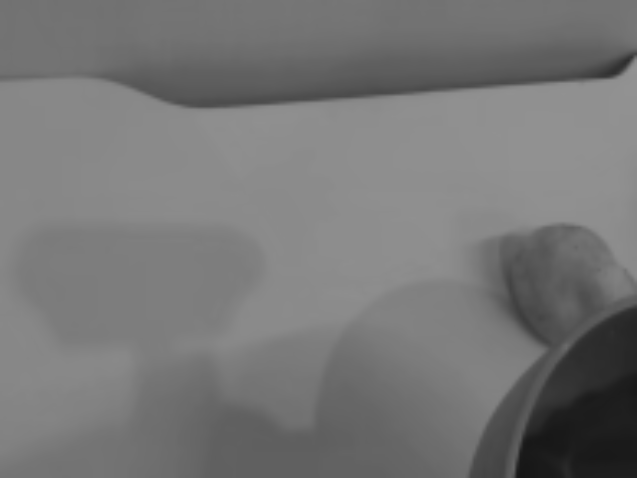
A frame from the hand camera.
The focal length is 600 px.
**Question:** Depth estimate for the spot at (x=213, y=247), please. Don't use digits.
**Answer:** two hundred eighty-seven millimetres

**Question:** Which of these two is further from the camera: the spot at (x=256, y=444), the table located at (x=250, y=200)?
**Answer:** the table located at (x=250, y=200)

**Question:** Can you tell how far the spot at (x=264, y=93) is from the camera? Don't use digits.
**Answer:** three hundred fifty-seven millimetres

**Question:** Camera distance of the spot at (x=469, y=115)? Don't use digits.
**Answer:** three hundred seventy-eight millimetres

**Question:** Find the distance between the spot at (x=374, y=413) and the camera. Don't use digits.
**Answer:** two hundred seventy-three millimetres

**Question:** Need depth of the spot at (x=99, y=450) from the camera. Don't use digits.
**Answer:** two hundred thirty-four millimetres

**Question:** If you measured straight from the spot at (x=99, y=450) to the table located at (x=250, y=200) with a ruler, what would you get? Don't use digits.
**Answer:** one hundred thirty-three millimetres

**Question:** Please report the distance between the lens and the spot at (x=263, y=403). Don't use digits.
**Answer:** two hundred sixty millimetres

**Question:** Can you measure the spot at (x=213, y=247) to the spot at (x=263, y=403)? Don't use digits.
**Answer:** seventy-six millimetres

